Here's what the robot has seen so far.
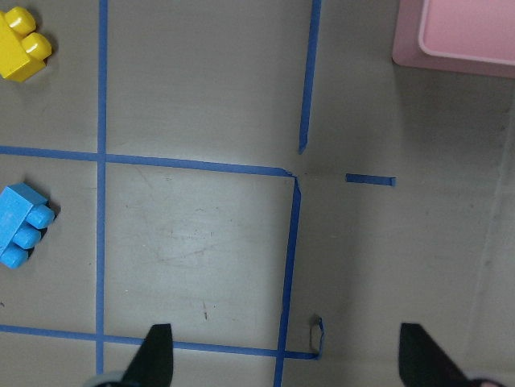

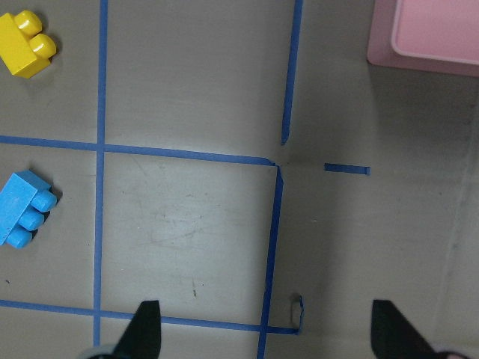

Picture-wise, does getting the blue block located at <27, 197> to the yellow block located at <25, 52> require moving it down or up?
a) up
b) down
a
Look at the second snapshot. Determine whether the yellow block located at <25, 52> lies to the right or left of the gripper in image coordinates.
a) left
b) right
a
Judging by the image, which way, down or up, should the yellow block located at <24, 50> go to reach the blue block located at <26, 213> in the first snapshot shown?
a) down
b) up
a
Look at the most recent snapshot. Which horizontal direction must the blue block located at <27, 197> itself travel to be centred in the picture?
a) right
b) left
a
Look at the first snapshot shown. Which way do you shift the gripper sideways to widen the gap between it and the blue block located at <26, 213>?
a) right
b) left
a
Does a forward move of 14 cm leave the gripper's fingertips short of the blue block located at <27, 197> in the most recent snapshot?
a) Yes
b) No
a
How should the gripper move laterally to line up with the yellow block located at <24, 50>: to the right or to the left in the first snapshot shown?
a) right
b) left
b
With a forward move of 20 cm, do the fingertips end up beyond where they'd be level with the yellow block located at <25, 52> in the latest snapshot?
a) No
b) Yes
a
